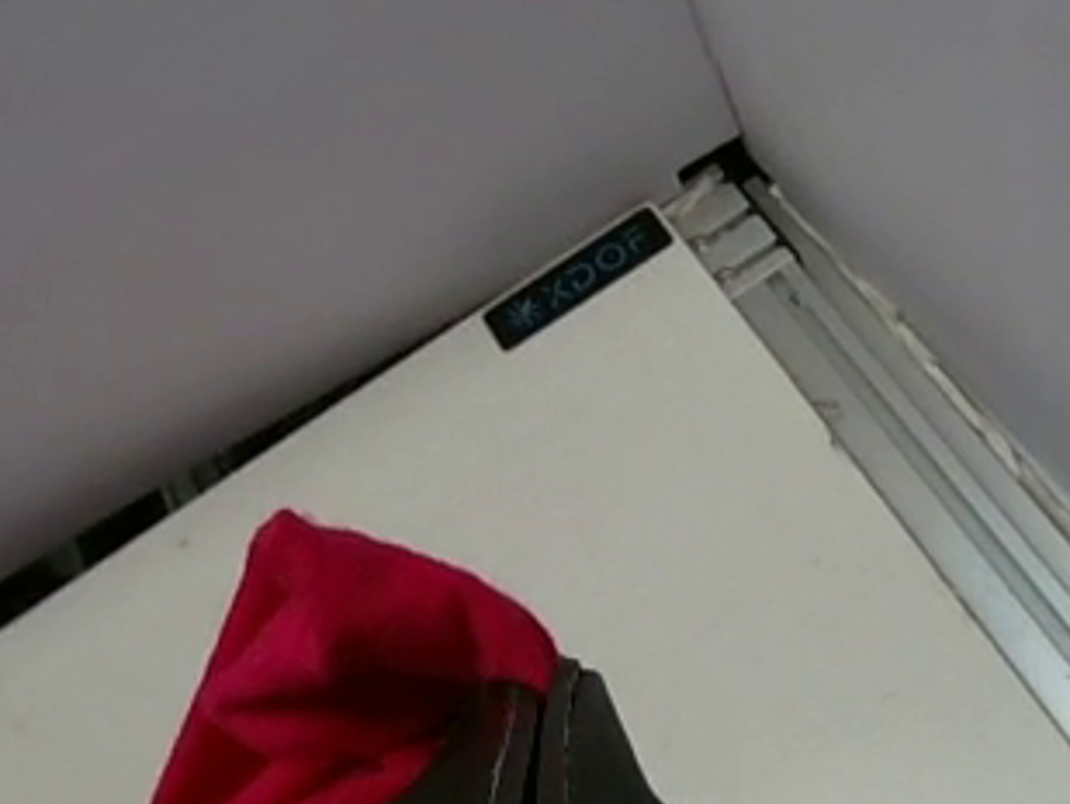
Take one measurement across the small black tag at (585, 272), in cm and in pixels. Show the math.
True size ≈ 11.2 cm
Opposite edges: (493, 333), (663, 221)
Size in pixels = √((663 − 493)² + (333 − 221)²) = 204 px
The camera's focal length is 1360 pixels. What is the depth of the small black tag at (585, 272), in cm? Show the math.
Distance = focal length × true size ÷ size in pixels = 1360 × 11.2 ÷ 204 = 74.7 cm
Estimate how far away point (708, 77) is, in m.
0.708
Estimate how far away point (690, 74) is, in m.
0.700
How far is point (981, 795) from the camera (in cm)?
55.9
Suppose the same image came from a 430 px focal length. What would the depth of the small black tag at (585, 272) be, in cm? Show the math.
Distance = focal length × true size ÷ size in pixels = 430 × 11.2 ÷ 204 = 23.6 cm
